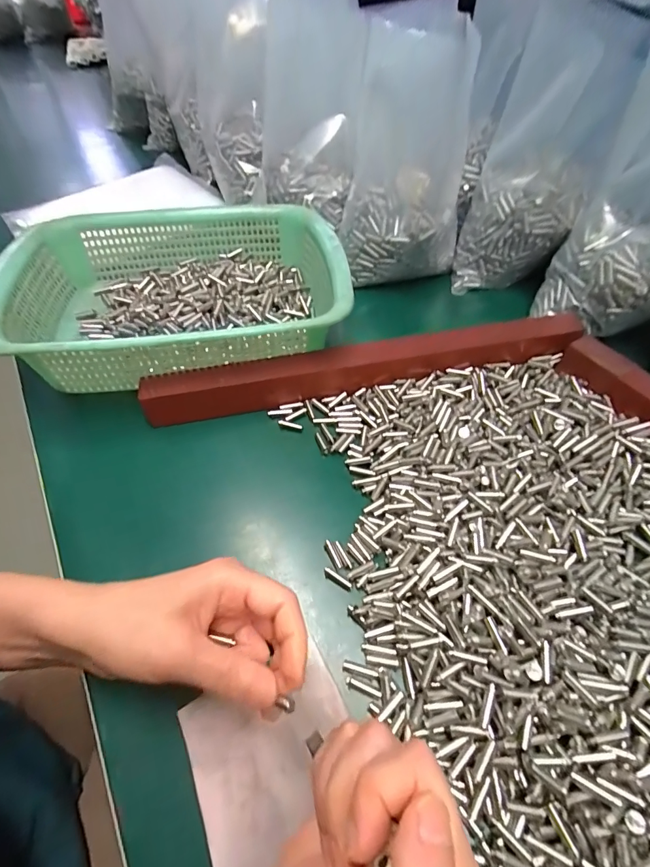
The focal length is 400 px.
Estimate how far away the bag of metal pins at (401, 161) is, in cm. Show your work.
Endpoints: (415, 3), (386, 282)
Actual size ~ 29.3 cm
Size in the image = sqrt((415 - 386)**2 + (282 - 3)**2) = 281 px
Distance from the camera = focal length * actual size / size in the image = 400 * 29.3 / 281 = 41.7 cm
